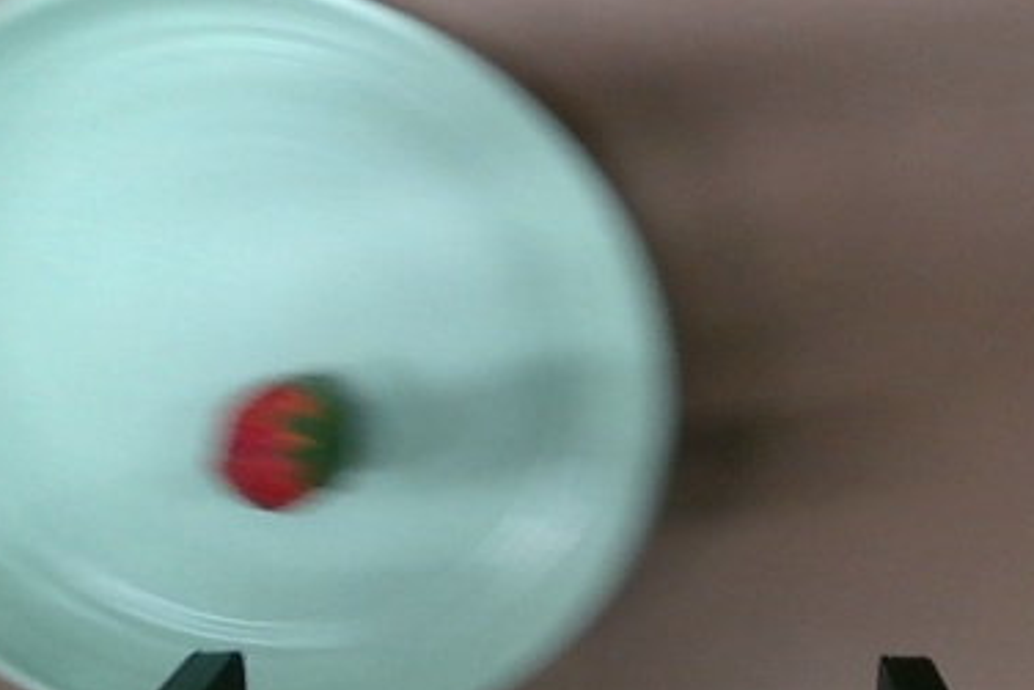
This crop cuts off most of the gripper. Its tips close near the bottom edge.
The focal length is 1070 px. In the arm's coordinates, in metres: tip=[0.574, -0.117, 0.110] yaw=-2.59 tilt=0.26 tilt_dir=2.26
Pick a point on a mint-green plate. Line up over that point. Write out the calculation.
Mint-green plate: pixel (138, 193)
Where the gripper would land: (573, 388)
Gap right in the picture ≈ -0.101 m
Gap up in the picture ≈ 0.051 m
Picture right, in the arm's axes = (cos(yaw), sin(yaw)) = (cos(-2.59), sin(-2.59)) = (-0.852, -0.524)
Picture up, in the arm's axes = (-sin(yaw), cos(yaw)) = (0.524, -0.852)
Move = gap right × picture right + gap up × picture up = -0.101 × (-0.852, -0.524) + 0.051 × (0.524, -0.852) = (0.113, 0.009) m
Goal = tip + move = (0.574, -0.117) + (0.113, 0.009) = (0.687, -0.108) m
Distance to move = √(0.113² + 0.009²) = 0.113 m
Lined up before moving (within 0.02 m)? 0.113 ≥ 0.02, so no
